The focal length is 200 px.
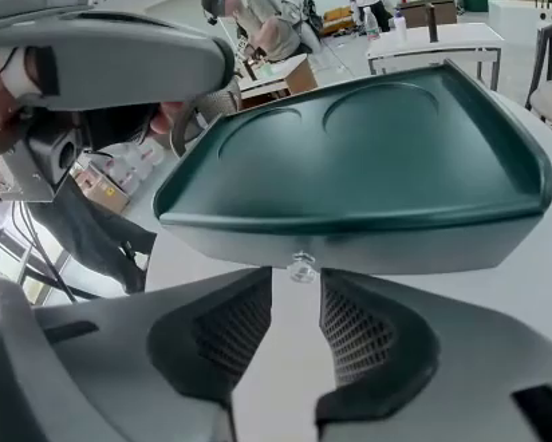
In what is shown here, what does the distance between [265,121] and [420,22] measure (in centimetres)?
332.9

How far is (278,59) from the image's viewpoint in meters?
1.43

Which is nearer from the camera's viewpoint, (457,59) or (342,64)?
(457,59)

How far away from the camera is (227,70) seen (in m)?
0.07

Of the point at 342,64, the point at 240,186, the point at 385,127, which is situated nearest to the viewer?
the point at 385,127

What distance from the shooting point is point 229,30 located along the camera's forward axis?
11.116 feet

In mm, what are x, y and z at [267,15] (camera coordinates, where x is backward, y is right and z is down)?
(-1093, -123, -1613)

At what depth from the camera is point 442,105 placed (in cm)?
8.9

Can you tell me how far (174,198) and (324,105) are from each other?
0.15m

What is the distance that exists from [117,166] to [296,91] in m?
2.69

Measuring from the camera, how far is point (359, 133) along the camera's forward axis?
11.1 cm

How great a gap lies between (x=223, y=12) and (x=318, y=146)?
1995mm

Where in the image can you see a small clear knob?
(303, 264)

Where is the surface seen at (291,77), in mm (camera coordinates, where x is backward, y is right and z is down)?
(-1155, 88, -983)

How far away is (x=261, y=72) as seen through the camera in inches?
47.72

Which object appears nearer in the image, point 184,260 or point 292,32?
point 184,260

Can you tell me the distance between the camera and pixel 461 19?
1707 millimetres

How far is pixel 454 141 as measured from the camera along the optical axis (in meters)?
0.08
